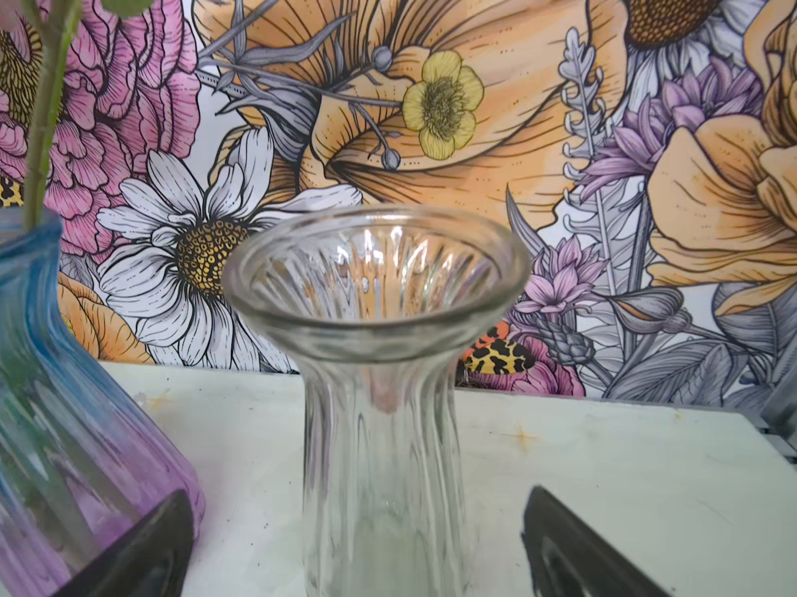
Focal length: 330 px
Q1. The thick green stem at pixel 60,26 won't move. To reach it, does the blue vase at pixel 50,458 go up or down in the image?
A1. up

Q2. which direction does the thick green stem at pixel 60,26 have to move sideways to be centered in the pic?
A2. right

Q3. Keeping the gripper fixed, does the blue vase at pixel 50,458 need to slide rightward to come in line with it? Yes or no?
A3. Yes

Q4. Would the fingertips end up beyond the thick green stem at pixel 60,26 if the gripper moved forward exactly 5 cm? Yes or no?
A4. No

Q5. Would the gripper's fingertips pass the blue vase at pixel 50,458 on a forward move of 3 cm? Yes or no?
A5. No

